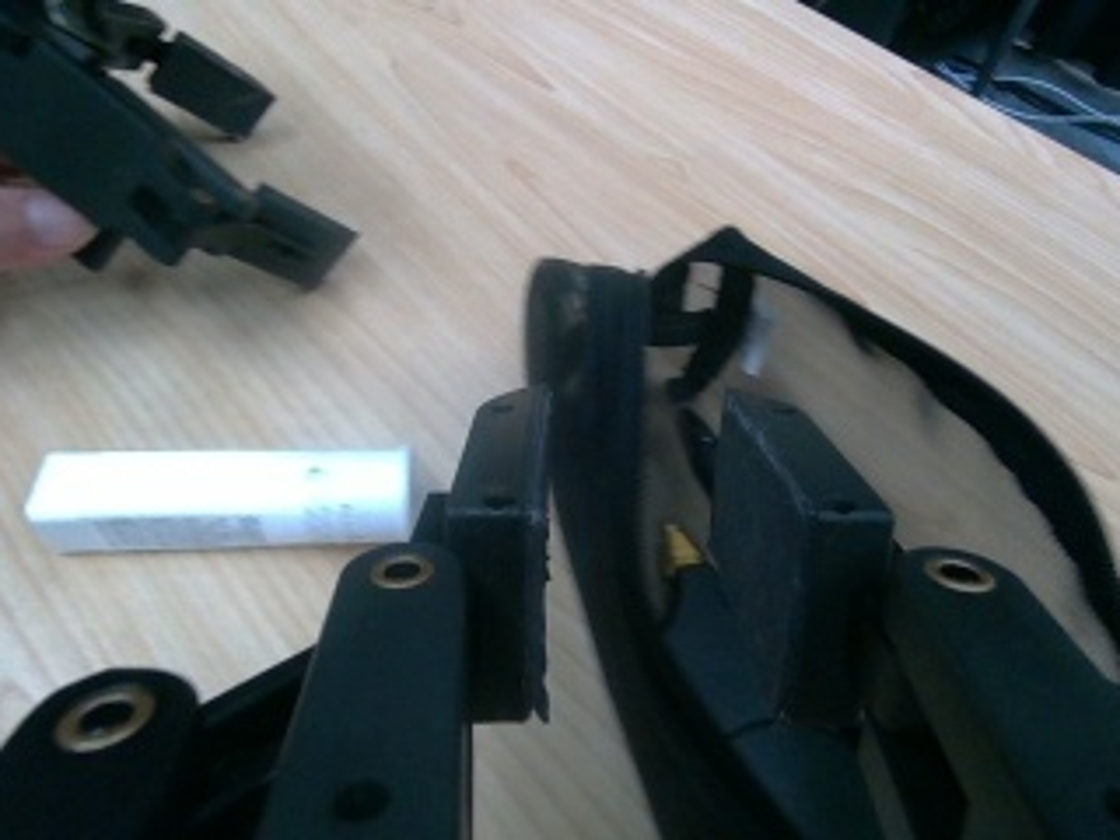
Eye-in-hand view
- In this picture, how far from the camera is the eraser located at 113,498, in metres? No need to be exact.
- 0.18 m
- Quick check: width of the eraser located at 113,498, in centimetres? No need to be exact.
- 2 cm
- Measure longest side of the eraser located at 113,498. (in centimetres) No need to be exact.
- 9 cm
